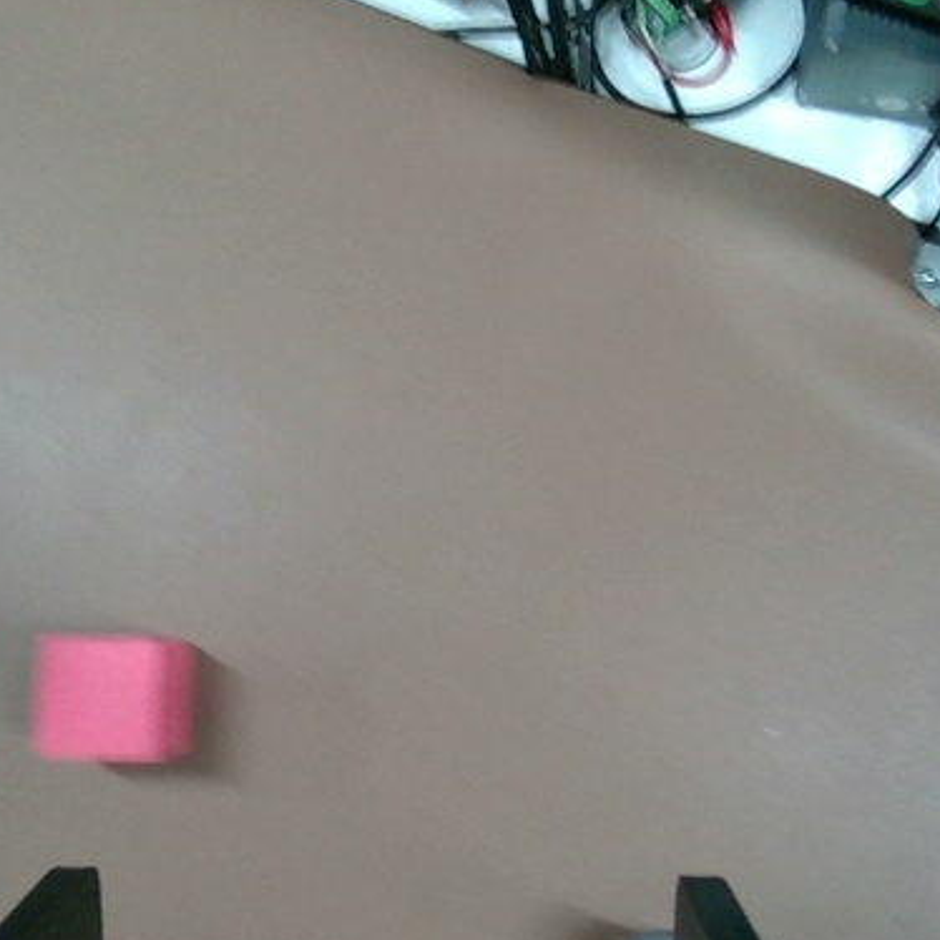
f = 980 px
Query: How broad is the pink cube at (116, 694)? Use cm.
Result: about 7.7 cm
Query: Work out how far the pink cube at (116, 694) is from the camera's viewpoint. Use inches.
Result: about 18.7 in
